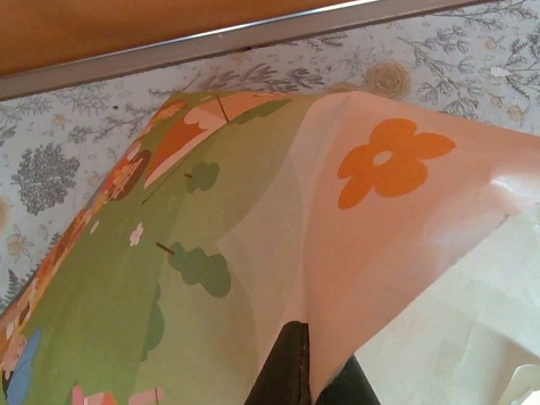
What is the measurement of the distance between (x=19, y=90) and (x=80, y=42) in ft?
0.24

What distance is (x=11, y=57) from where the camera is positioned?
433mm

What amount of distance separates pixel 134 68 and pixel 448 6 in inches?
11.66

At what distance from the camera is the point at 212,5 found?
40.3 centimetres

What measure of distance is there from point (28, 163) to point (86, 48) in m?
0.12

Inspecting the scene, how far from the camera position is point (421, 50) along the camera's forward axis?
14.64 inches

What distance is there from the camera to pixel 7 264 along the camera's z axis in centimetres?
37.0

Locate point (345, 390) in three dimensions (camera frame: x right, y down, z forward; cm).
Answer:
(1.1, 2.7, 6.4)

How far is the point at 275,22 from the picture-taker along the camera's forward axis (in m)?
0.42

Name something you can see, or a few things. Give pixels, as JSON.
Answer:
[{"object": "printed paper bag", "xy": [313, 193]}]

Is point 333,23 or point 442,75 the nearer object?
point 442,75

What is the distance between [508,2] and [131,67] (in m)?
0.35

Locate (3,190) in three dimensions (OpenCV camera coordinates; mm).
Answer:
(-226, -10, 392)

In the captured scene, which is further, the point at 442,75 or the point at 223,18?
the point at 223,18

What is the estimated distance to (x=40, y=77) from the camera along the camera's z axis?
43.5 cm

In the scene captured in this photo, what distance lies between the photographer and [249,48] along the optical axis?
0.41 meters

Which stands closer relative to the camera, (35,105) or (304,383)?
(304,383)

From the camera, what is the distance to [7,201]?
38.8cm
